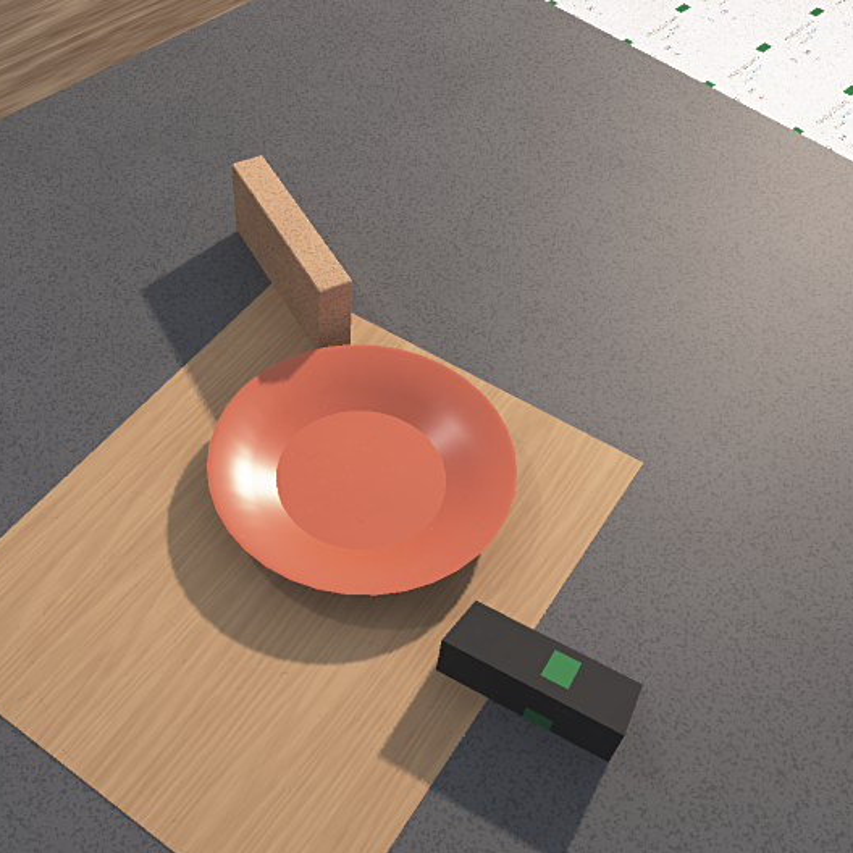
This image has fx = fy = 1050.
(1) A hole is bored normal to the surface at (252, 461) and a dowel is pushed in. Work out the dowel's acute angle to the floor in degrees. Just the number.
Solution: 63
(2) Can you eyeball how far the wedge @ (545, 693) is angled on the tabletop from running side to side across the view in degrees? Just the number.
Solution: 27
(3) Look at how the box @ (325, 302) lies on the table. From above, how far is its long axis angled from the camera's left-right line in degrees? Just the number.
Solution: 60
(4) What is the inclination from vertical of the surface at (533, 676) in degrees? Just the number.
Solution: 55
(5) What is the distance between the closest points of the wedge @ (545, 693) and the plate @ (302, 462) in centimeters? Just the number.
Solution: 2.0
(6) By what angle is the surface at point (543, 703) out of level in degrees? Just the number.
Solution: 89
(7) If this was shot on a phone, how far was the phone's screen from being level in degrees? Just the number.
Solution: 39
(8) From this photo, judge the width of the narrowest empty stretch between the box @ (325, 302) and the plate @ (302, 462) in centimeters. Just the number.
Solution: 1.2
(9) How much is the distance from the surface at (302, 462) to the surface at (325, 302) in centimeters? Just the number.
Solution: 9.4
